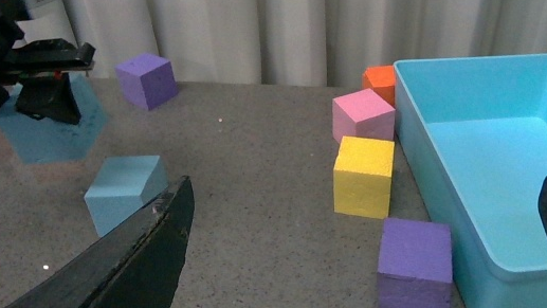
The held block at (50, 130): how far in front of the fingers, along the direction the hand points in cm? Digits only.

22.1

What left-right and up-down translation of the end effector aligns it with the resting block at (126, 192), leaving depth alone in cm? Digits only. Positive means left and down.

[+19.8, +21.5]

Tell me if the held block at (50, 130) is further right than the fingers. Return a boolean.

False

